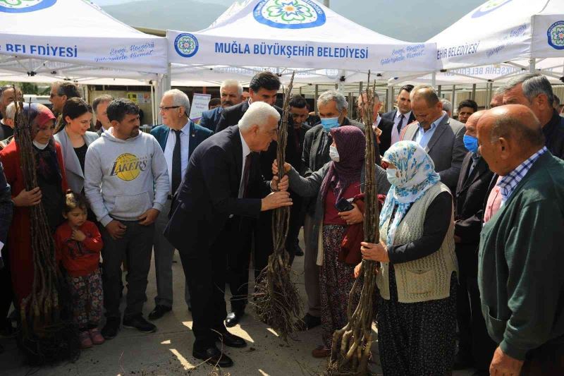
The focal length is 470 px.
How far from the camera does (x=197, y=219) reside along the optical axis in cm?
331

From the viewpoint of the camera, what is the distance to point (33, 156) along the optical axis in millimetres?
3350

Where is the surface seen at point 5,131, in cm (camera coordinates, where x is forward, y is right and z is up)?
(502, -297, 61)

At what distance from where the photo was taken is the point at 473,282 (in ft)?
10.5

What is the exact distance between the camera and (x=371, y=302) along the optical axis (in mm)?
2902

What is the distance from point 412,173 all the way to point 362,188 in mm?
648

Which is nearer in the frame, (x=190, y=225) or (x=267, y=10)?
(x=190, y=225)

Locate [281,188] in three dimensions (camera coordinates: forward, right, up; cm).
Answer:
(335, 0, -1)

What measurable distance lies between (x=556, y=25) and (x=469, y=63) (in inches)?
44.7

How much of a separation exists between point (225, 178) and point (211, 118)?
2178 millimetres

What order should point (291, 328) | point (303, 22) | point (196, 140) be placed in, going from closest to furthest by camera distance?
point (291, 328)
point (196, 140)
point (303, 22)

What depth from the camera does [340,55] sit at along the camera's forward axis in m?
6.39

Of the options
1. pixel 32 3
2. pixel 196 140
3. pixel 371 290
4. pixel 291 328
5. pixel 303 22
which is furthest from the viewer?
pixel 303 22

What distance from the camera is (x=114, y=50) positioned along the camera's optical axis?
5.39 metres

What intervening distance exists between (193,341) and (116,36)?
12.0 ft

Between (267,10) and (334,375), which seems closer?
(334,375)

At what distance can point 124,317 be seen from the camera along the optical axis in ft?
13.2

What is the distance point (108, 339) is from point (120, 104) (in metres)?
1.92

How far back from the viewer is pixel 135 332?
13.0 feet

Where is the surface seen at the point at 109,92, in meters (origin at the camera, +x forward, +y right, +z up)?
(18.89, -6.99, 3.89)

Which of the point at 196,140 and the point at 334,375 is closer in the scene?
the point at 334,375

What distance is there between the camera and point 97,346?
3.71m

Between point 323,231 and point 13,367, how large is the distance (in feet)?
8.06
